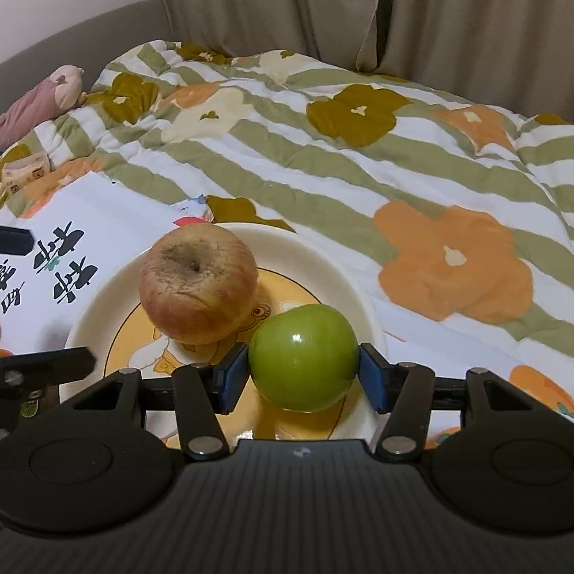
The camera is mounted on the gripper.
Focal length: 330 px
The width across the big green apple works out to 1.8 inches.
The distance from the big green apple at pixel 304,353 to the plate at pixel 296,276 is 4.3 inches.
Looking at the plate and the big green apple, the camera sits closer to the big green apple.
